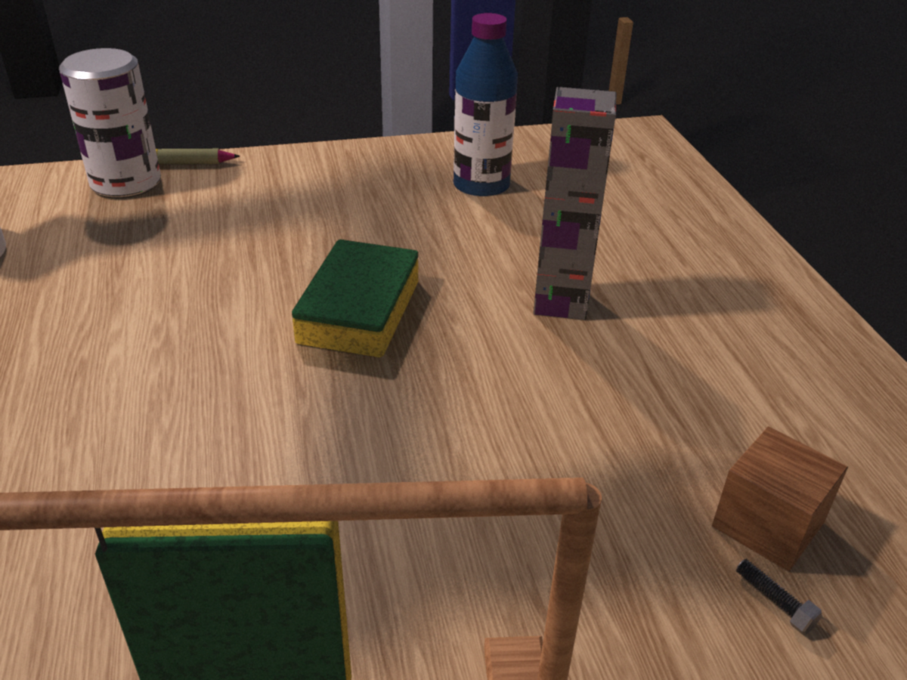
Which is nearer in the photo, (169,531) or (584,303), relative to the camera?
(169,531)

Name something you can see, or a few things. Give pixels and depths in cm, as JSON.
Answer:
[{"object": "sponge", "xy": [356, 298], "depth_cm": 65.7}, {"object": "marker", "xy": [193, 156], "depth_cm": 87.5}]

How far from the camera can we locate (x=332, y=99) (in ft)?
10.100

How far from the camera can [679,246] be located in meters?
0.783

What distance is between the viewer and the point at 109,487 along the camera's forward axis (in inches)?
21.43

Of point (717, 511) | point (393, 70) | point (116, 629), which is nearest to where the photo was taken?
point (116, 629)

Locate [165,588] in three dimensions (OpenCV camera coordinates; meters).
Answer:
(-0.094, 0.081, 0.287)

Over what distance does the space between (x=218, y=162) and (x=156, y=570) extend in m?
0.667

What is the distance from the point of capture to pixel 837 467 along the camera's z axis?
0.504 m

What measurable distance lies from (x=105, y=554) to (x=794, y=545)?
375 mm

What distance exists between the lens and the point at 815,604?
1.605 feet

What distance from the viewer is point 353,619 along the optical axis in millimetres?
474

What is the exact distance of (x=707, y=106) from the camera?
3103mm

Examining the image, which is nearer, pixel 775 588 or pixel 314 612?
pixel 314 612

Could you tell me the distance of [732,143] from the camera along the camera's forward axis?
287.0 centimetres

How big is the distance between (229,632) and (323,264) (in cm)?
42.2

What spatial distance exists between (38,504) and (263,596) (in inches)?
3.04

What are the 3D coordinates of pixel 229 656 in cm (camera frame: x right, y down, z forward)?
(-8.0, 11.2, 31.2)
